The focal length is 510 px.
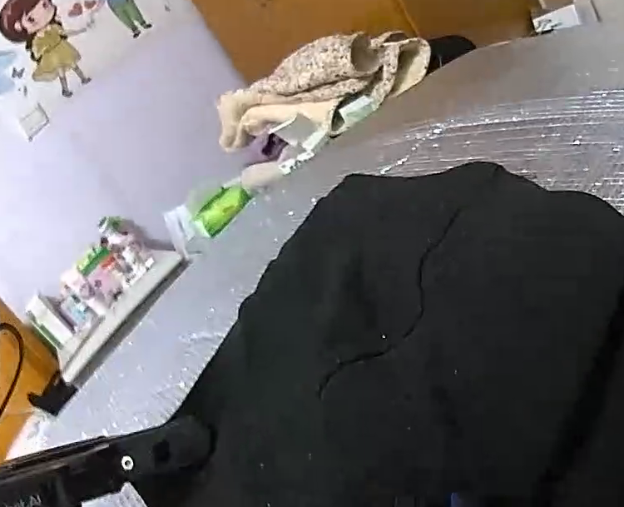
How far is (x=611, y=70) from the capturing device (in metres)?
0.34

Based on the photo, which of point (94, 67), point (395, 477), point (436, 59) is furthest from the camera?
point (94, 67)

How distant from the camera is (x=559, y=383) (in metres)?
0.12

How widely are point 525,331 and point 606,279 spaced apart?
3.0cm

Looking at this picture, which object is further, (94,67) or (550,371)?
(94,67)

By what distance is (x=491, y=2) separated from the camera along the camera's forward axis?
125.5 cm

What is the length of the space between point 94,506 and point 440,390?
0.25 meters

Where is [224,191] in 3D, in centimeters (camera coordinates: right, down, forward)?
(-21.0, -15.2, 121.0)

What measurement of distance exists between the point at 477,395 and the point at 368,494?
44 millimetres

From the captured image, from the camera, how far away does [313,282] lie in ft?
0.78

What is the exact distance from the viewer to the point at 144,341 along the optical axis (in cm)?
45.8

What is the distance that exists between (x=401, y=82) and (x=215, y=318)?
0.72 metres

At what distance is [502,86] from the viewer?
44.0 cm

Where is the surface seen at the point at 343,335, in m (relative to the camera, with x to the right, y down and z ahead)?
(0.012, 0.031, 0.198)

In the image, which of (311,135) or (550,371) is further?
(311,135)

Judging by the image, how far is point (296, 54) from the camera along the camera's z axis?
1138 mm

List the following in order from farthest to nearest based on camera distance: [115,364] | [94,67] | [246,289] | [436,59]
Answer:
[94,67], [436,59], [115,364], [246,289]

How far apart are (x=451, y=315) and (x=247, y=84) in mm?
1762

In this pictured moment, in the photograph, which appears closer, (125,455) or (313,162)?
(125,455)

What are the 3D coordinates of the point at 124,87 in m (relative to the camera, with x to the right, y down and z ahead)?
(-0.646, -0.573, 1.598)

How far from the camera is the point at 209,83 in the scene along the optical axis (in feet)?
5.72

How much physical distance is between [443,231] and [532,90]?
260mm

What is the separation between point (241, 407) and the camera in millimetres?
222
